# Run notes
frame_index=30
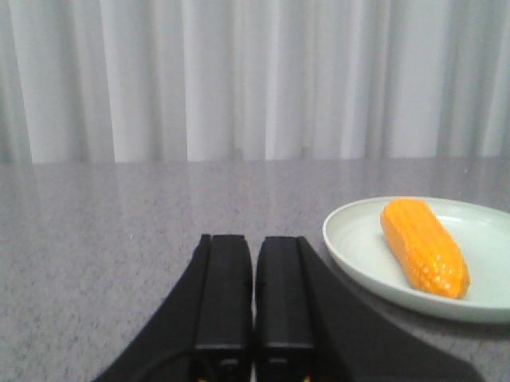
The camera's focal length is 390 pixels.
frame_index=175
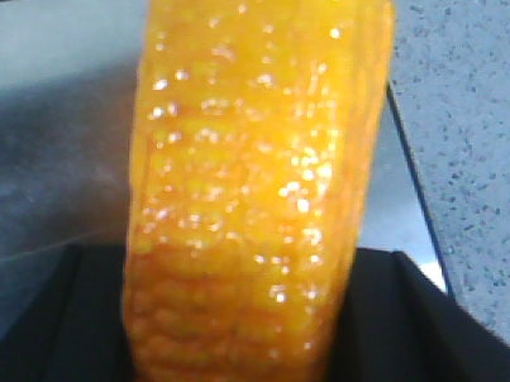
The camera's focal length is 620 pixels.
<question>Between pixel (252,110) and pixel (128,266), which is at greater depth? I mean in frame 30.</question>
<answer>pixel (252,110)</answer>
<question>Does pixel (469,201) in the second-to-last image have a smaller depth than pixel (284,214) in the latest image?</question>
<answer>nope</answer>
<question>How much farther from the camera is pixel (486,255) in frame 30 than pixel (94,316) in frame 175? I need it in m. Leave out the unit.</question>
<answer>0.258</answer>
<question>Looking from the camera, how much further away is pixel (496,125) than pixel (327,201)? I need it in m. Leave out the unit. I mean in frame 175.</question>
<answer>0.127</answer>
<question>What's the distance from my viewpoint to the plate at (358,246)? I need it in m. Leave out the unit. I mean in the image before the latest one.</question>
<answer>0.372</answer>
